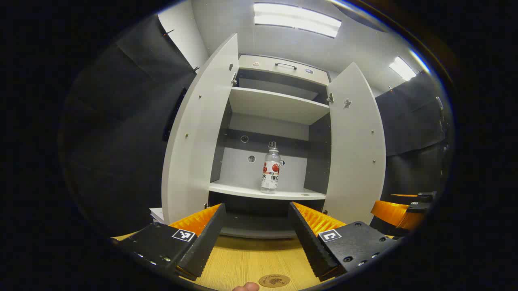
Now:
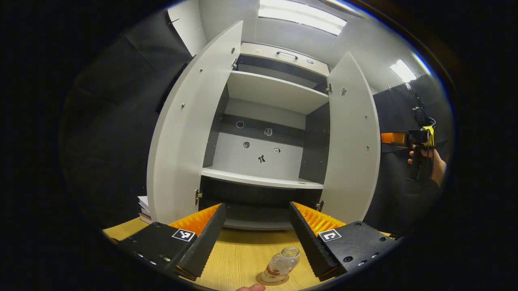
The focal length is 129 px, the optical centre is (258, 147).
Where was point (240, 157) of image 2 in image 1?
[245, 170]
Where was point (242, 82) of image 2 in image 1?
[243, 97]
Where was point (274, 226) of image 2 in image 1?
[280, 236]
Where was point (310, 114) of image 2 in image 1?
[313, 124]
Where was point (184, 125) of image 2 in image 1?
[190, 150]
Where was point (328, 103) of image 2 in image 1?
[329, 113]
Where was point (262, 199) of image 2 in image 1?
[268, 209]
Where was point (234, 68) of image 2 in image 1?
[234, 84]
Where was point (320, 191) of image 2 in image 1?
[323, 202]
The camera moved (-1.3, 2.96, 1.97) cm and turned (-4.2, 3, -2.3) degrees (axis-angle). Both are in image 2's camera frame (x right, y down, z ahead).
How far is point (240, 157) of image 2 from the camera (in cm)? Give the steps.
Match in image 1: (245, 170)
Lens distortion: small
Without the rotation = (245, 170) rotated by (4.2, -3, 2.3) degrees = (238, 160)
Shift in y = 160 - 157 = 3 px, too small to triangulate
Estimated depth: about 66.2 cm
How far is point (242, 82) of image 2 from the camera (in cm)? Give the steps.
Match in image 1: (243, 97)
Lens distortion: too large to triangulate
Estimated depth: about 51.0 cm
